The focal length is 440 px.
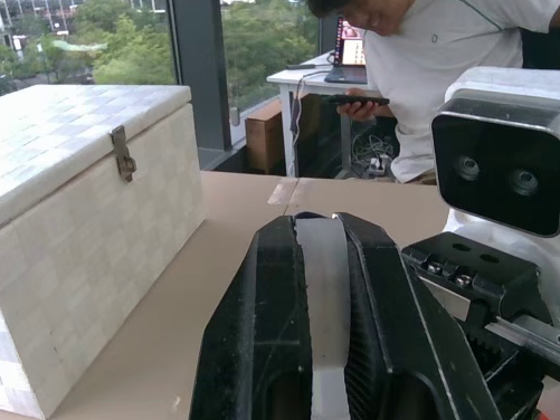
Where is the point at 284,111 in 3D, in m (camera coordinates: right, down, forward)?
(0.015, -0.361, 1.614)

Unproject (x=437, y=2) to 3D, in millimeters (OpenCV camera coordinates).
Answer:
(345, -456, 966)

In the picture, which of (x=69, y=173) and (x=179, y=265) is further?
(x=179, y=265)

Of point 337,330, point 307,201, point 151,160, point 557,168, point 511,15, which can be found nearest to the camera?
point 337,330

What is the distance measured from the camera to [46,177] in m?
0.311

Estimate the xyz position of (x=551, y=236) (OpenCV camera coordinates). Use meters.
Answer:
(0.078, 0.008, 0.128)

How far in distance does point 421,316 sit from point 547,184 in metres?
0.079

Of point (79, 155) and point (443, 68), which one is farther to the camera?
point (443, 68)

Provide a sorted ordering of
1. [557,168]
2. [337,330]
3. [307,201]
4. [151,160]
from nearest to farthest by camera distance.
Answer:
[337,330] → [557,168] → [151,160] → [307,201]

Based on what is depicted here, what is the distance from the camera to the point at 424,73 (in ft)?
3.332

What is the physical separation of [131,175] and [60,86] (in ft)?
0.747

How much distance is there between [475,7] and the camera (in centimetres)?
94.5

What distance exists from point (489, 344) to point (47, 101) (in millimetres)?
503

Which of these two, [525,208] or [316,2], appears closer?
[525,208]

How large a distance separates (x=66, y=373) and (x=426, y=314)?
368 millimetres

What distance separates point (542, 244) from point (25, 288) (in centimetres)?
30.8

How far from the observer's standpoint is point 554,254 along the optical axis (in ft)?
0.457

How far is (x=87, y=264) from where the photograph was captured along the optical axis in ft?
1.201

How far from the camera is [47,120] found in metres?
0.419

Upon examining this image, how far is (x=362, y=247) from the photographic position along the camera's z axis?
3.18 inches

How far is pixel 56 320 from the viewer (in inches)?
13.30

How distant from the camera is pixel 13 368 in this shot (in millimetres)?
313

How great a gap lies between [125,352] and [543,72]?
386 mm
